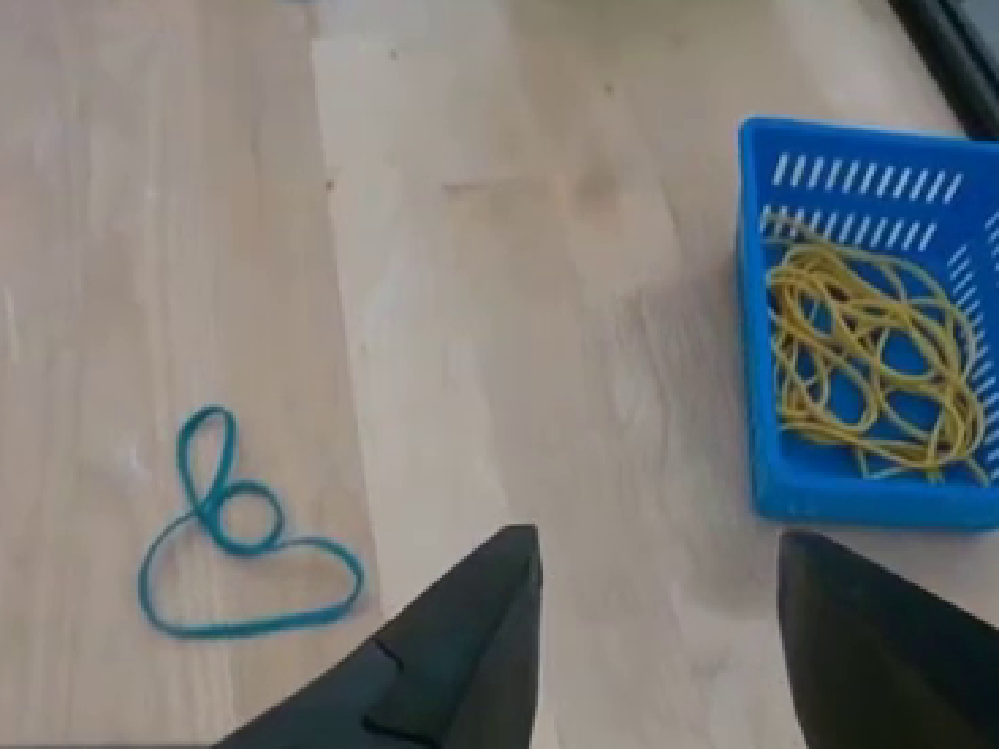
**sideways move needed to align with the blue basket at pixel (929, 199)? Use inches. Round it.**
Roughly 5 in to the right for the blue basket at pixel (929, 199).

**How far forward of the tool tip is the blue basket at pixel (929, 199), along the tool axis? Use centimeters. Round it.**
27 cm forward.

